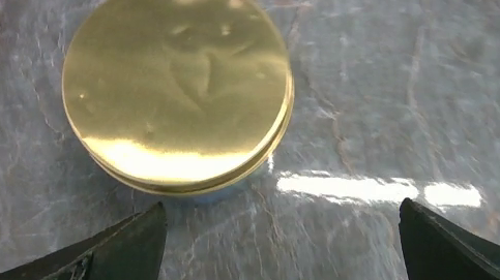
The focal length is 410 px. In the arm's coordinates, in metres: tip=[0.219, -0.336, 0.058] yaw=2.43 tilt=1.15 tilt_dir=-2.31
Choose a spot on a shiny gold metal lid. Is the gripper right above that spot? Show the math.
Shiny gold metal lid: at (178, 86)
Going straight down, the gripper lands at: (278, 228)
Offset right in the picture ≈ -0.037 m
Offset up in the picture ≈ 0.042 m
Picture right, in the arm's axes = (cos(yaw), sin(yaw)) = (cos(2.43), sin(2.43)) = (-0.757, 0.653)
Picture up, in the arm's axes = (-sin(yaw), cos(yaw)) = (-0.653, -0.757)
Move = offset right * picture right + offset up * picture up = -0.037 * (-0.757, 0.653) + 0.042 * (-0.653, -0.757) = (0.001, -0.056) m
New position = tip + move = (0.219, -0.336) + (0.001, -0.056) = (0.220, -0.392) m
Distance to move = sqrt(0.001^2 + (-0.056)^2) = 0.056 m
Lined up (within 0.02 m)? 0.056 >= 0.02, so no
